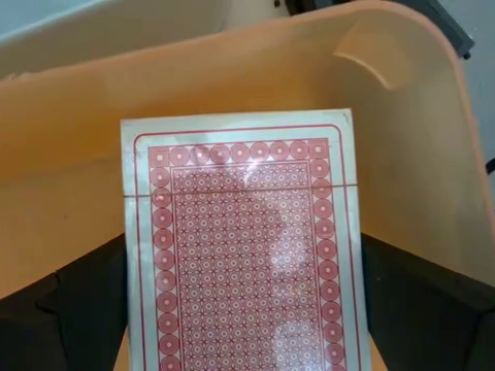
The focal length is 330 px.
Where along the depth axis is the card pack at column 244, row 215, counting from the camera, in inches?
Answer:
approximately 3.6 inches
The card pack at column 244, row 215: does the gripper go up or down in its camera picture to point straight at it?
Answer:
up
